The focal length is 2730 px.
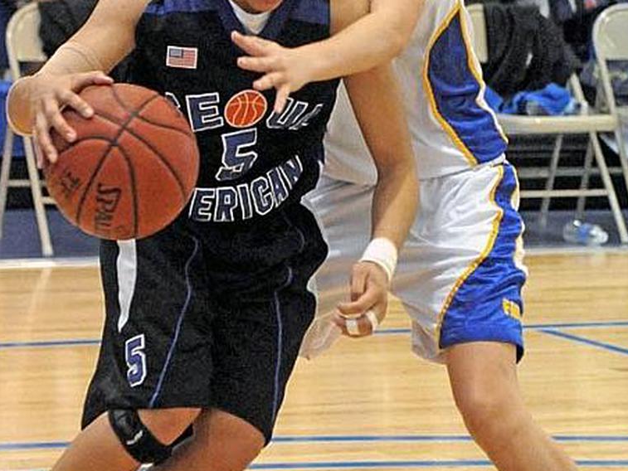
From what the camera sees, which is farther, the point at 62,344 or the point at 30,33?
the point at 30,33

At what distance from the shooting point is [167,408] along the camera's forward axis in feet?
15.3

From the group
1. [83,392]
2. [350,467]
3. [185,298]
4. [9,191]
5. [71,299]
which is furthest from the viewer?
[9,191]

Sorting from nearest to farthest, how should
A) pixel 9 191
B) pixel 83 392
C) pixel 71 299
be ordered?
pixel 83 392, pixel 71 299, pixel 9 191

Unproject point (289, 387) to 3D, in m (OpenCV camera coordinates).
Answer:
(-0.07, 0.45, 8.15)

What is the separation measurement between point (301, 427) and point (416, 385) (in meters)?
1.03

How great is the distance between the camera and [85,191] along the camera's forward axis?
13.9ft

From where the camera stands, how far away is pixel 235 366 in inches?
193

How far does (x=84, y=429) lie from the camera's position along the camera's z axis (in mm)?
4801

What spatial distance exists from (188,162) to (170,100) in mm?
394

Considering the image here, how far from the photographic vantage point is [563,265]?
12.2m

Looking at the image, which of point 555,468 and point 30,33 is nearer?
point 555,468

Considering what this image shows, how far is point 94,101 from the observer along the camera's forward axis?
423cm

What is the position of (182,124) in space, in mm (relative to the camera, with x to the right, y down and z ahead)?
(-208, -176, 4346)

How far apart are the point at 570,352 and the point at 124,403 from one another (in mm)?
4478

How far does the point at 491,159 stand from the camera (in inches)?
221

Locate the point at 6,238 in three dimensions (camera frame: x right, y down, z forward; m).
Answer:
(-1.50, 0.01, 13.31)

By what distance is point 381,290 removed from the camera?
468 cm

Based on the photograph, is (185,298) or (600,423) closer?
(185,298)

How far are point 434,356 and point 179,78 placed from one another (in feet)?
3.48

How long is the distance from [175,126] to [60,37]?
8040 millimetres

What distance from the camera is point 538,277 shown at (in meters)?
11.8

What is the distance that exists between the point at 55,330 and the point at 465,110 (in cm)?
420
